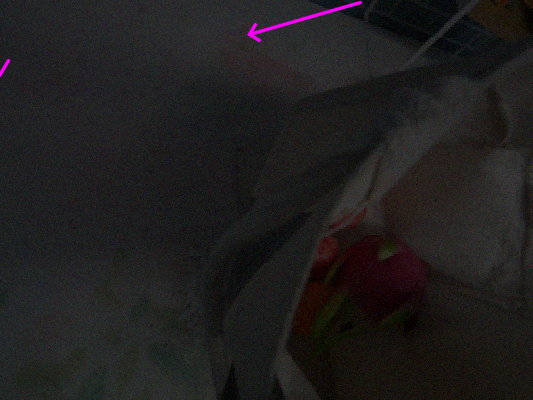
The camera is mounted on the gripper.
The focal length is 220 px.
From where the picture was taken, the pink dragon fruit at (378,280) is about 21.4 cm away.
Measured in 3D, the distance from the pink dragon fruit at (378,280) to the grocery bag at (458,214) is 11.1 cm.
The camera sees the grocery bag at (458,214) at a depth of 24.5 cm.
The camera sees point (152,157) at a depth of 28.0 cm.
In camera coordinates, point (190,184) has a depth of 29.0 cm.
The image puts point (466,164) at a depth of 22.7 cm.
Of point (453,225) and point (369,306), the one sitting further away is point (453,225).
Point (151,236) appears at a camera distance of 25.4 cm.
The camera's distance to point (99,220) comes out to 23.6 cm.
